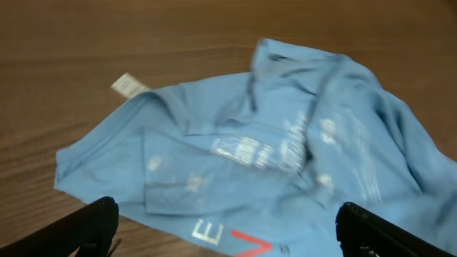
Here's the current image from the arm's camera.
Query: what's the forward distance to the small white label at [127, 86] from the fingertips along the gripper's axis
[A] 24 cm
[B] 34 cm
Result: A
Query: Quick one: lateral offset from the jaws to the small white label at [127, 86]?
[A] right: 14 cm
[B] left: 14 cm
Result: B
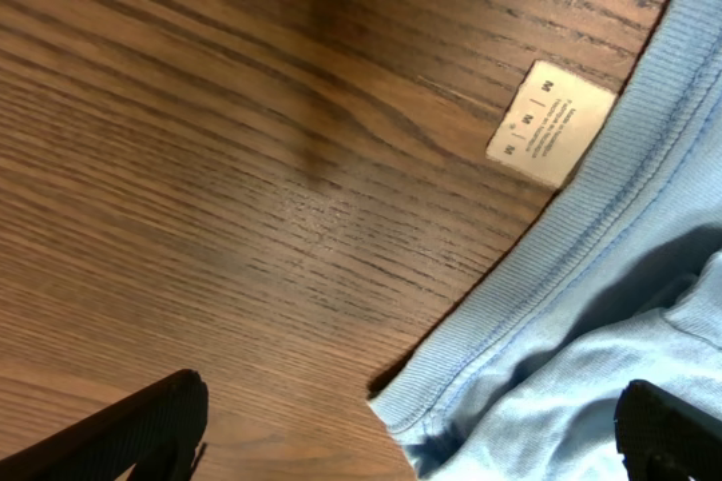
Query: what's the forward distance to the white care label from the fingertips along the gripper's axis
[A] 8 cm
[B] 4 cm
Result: B
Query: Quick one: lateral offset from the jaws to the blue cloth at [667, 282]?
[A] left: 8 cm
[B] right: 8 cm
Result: B
